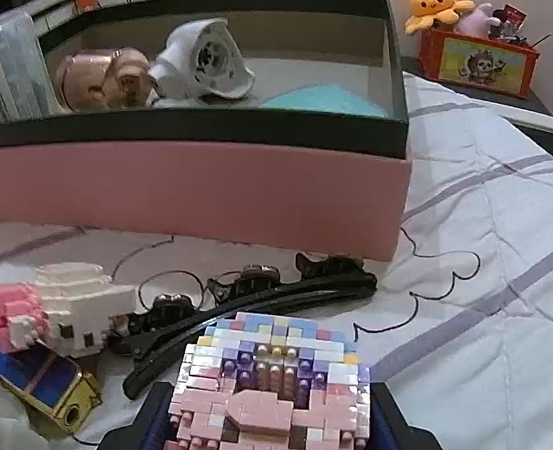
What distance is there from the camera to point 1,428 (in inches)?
3.36

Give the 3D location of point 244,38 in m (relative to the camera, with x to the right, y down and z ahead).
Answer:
(-0.025, -0.154, 0.320)

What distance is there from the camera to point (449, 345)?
0.122 m

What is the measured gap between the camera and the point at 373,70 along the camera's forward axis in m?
0.293

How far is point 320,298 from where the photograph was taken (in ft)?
0.445

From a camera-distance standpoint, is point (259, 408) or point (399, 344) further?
point (399, 344)

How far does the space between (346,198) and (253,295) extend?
0.045 m

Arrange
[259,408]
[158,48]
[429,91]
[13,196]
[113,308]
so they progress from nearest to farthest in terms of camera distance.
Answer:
[259,408]
[113,308]
[13,196]
[429,91]
[158,48]

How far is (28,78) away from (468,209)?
0.811ft

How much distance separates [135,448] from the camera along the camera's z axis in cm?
7.5

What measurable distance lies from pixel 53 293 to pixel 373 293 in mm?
104

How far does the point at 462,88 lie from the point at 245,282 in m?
1.096

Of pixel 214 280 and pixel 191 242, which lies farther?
pixel 191 242

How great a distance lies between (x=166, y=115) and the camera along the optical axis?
0.134 metres

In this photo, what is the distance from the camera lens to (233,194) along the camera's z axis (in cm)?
14.8

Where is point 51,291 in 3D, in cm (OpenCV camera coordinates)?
(-6.7, 1.8, 11.1)

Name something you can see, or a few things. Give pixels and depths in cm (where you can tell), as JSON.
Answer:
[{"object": "clear case", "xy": [4, 62]}, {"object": "copper can", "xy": [105, 78], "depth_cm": 21.5}, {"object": "pink bin", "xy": [166, 190], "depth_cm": 15.4}]

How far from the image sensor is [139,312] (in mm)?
137
